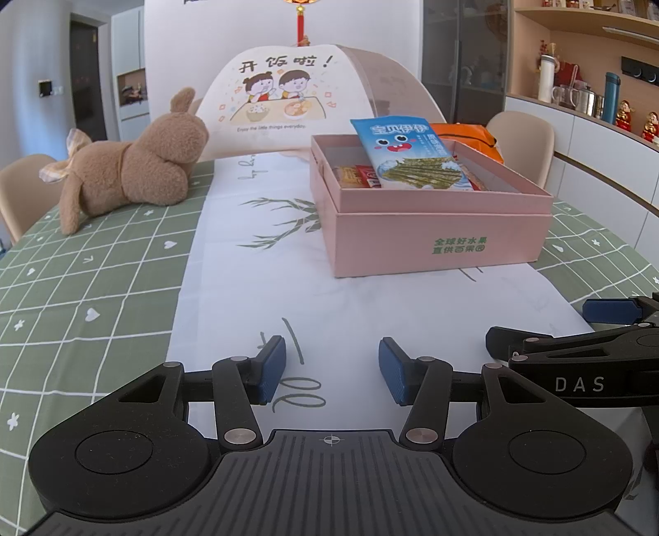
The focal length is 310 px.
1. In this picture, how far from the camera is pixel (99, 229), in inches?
Roughly 12.3in from the viewpoint.
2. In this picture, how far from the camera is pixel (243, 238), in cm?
Roughly 27.8cm.
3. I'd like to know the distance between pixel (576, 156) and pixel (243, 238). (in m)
They're about 1.235m apart.
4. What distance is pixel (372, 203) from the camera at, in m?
About 0.197m.
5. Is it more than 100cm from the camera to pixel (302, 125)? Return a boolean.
false
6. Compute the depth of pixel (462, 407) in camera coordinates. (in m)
Looks like 0.134m.
